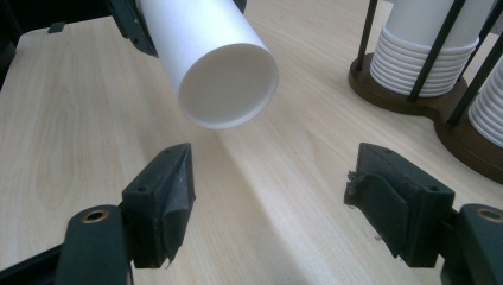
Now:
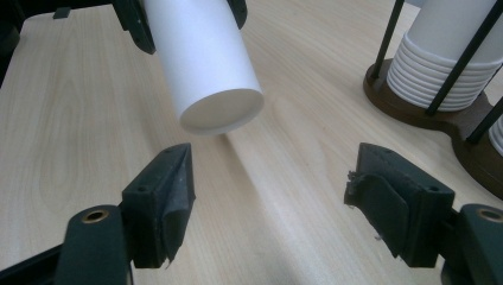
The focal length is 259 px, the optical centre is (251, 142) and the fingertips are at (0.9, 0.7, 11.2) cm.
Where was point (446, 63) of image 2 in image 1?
[422, 50]
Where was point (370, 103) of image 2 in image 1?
[355, 94]
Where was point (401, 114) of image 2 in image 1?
[385, 102]
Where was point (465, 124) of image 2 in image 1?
[446, 107]
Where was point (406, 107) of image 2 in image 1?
[389, 95]
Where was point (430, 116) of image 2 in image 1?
[412, 103]
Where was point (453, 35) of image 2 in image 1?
[426, 22]
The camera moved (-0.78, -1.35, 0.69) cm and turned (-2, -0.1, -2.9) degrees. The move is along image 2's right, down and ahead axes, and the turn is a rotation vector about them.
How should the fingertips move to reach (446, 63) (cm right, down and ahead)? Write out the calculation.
Match in image 1: (422, 50)
Lens distortion: small
With the camera's turn undone = (422, 50) rotated by (2, 0.1, 2.9) degrees = (430, 49)
Disparity in x = 430 − 446 = -16 px
Pixels from centre = 430 − 251 = 179 px
Depth = (focal length × move right − pixels from centre × move ahead) ÷ disparity = (259 × (-0.78) − 179 × 0.69) ÷ (-16) = (-202.02 − 123.51) ÷ (-16) = -325.53 ÷ (-16) = 20.3 cm
Right of the camera ≈ 15.5 cm
Down from the camera ≈ -6.3 cm
Offset = (right, down, depth) − fingertips = (15.5, -6.3, 20.3) − (0.9, 0.7, 11.2) = (14.6, -7.0, 9.1) cm
Between the fingers? no
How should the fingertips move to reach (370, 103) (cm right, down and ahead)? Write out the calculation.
Match in image 1: (355, 94)
Lens distortion: small
With the camera's turn undone = (355, 94) rotated by (2, 0.1, 2.9) degrees = (359, 90)
Disparity in y = 90 − 103 = -13 px
Pixels from centre = 90 − 142 = -52 px
Depth = (focal length × move down − pixels from centre × move ahead) ÷ disparity = (259 × (-1.35) − (-52) × 0.69) ÷ (-13) = (-349.65 − (-35.88)) ÷ (-13) = -313.77 ÷ (-13) = 24.1 cm
Right of the camera ≈ 11.3 cm
Down from the camera ≈ -3.6 cm
Offset = (right, down, depth) − fingertips = (11.3, -3.6, 24.1) − (0.9, 0.7, 11.2) = (10.4, -4.3, 12.9) cm
Between the fingers? no
